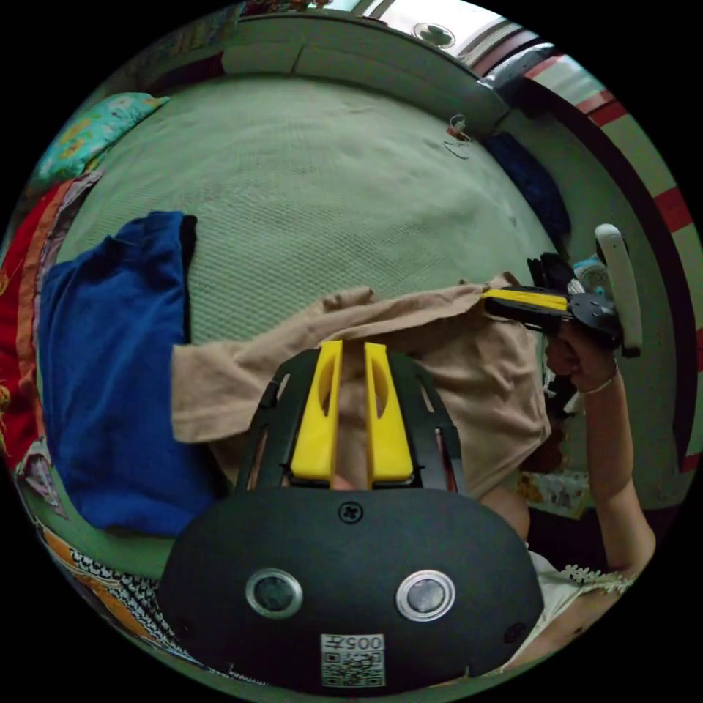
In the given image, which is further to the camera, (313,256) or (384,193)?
(384,193)

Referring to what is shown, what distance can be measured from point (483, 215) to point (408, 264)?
41.4 cm

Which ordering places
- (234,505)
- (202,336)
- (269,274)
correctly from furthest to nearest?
(269,274)
(202,336)
(234,505)

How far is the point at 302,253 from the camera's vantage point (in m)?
0.24

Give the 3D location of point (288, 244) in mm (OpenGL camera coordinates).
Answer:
(-85, 144, -233)

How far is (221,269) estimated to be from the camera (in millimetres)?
199

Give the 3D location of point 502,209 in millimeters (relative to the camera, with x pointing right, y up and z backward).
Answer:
(554, 554, -527)

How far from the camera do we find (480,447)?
12.01 inches

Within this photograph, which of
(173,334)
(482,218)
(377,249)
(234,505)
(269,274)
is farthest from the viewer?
(482,218)

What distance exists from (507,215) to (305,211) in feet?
2.50

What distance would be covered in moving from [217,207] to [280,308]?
0.614 feet

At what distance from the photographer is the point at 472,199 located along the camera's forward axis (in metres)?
0.44

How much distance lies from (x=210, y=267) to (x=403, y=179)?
42.5 centimetres

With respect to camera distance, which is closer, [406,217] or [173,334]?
[173,334]

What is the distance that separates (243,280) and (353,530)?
24.8cm

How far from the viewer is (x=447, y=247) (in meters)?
0.34

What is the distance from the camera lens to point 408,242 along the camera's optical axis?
30.7 cm

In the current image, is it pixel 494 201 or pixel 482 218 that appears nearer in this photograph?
pixel 482 218

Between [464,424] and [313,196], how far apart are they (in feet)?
1.41

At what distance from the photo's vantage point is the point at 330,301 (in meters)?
0.23

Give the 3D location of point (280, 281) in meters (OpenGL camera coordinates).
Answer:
(-0.087, 0.089, -0.225)

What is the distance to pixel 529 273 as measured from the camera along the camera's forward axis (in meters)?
0.47

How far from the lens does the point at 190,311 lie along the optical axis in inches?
7.08
